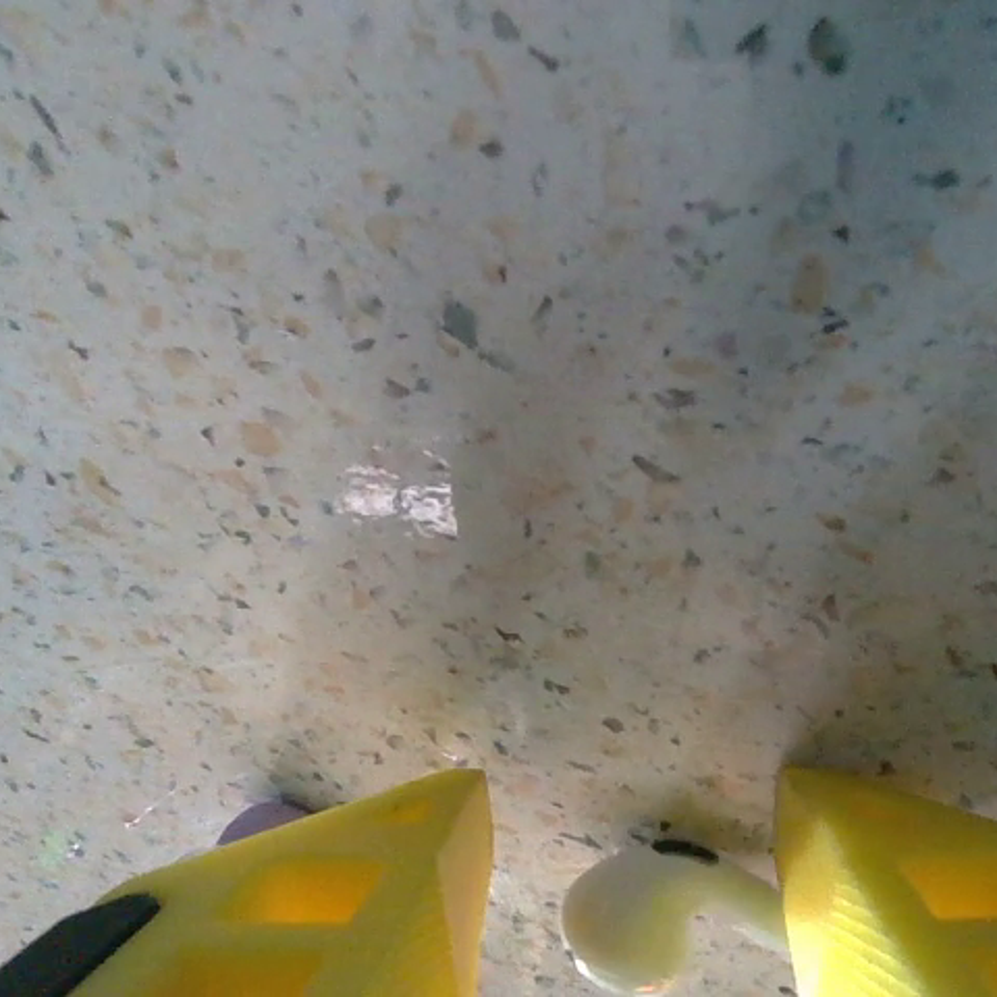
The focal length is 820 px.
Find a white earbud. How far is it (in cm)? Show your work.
Position in the image: (630, 908)
Opposite edges: (569, 946), (763, 880)
Span in pixels = sqrt((763 - 569)^2 + (946 - 880)^2) = 205 px
Real span: about 2.4 cm
Depth = focal length * real span / span in pixels = 820 * 2.4 / 205 = 9.6 cm
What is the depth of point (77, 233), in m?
0.07
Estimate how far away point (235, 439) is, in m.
0.08
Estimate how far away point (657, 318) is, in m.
0.07
